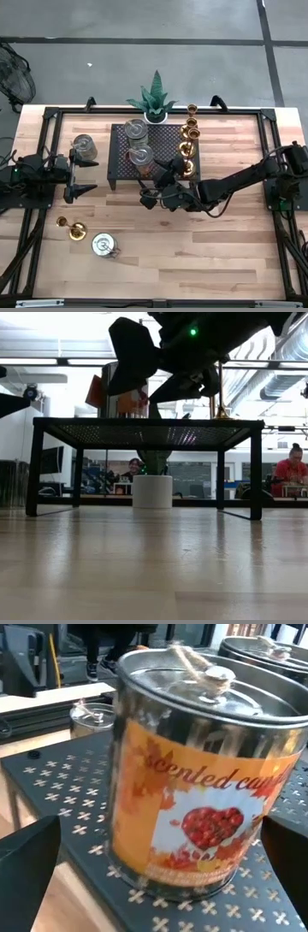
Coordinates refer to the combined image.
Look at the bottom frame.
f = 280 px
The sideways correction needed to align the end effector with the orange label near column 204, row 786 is 0.4 inches to the right.
